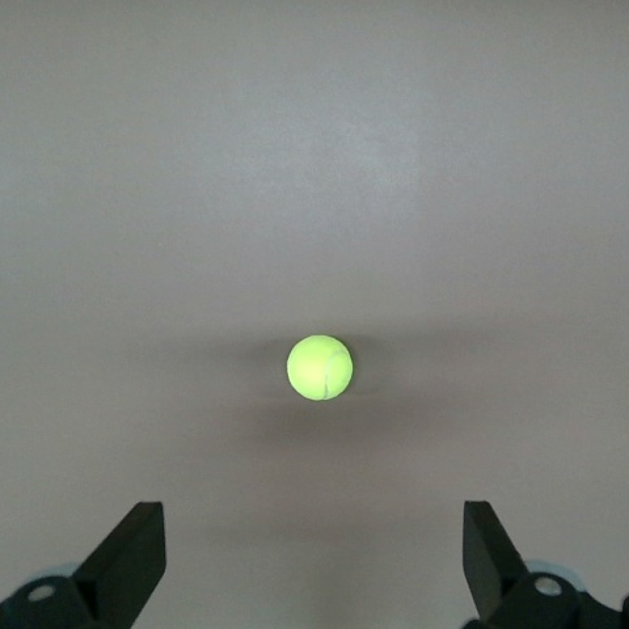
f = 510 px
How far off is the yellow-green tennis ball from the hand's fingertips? About 306 mm straight-line.
